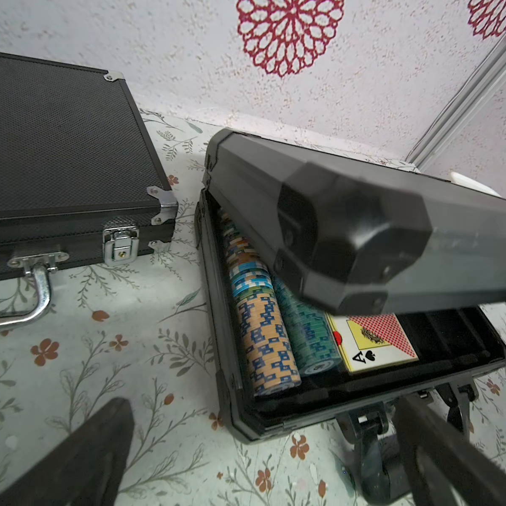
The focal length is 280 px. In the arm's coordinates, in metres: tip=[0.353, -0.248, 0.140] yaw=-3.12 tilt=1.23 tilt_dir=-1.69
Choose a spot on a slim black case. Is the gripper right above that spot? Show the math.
Slim black case: pixel (8, 141)
Going straight down, the gripper lands at: (196, 467)
Offset right in the image ≈ -0.181 m
Offset up in the image ≈ 0.174 m
Image right, in the arm's axes = (cos(yaw), sin(yaw)) = (cos(-3.12), sin(-3.12)) = (-1.000, -0.022)
Image up, in the arm's axes = (-sin(yaw), cos(yaw)) = (0.022, -1.000)
Move = offset right * image right + offset up * image up = -0.181 * (-1.000, -0.022) + 0.174 * (0.022, -1.000) = (0.185, -0.170) m
New position = tip + move = (0.353, -0.248) + (0.185, -0.170) = (0.538, -0.418) m
Distance to move = sqrt(0.185^2 + (-0.170)^2) = 0.251 m
Lined up (within 0.02 m)? 0.251 >= 0.02, so no
